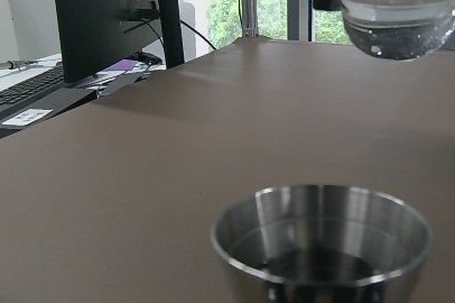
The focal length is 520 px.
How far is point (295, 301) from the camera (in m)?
0.091
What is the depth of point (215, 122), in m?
0.777
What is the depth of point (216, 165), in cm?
63.9
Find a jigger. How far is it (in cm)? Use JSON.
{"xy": [323, 259], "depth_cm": 11.7}
